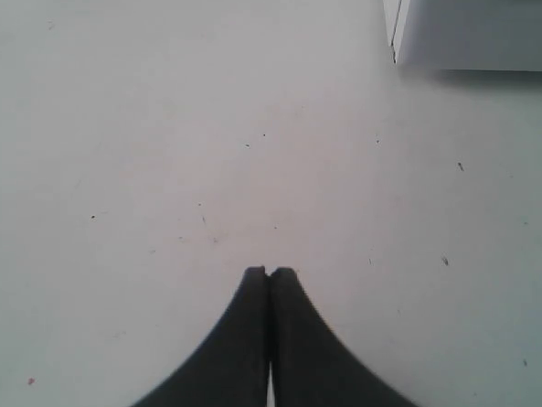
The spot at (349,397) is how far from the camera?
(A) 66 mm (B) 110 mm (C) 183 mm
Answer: A
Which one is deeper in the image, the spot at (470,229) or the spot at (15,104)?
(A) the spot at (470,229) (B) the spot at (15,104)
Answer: B
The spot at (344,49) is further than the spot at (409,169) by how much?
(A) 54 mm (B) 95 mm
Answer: B
